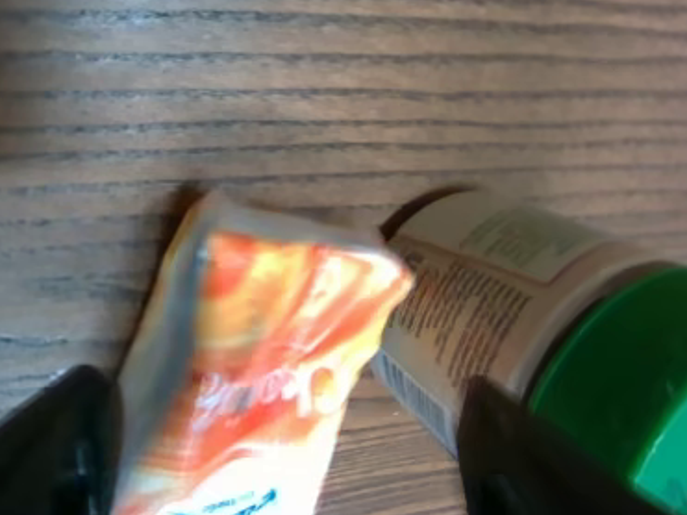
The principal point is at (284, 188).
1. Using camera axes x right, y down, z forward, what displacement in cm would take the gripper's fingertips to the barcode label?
(3.1, 1.6, 5.3)
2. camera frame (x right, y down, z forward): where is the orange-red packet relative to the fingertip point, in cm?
(0.0, -1.3, 3.0)
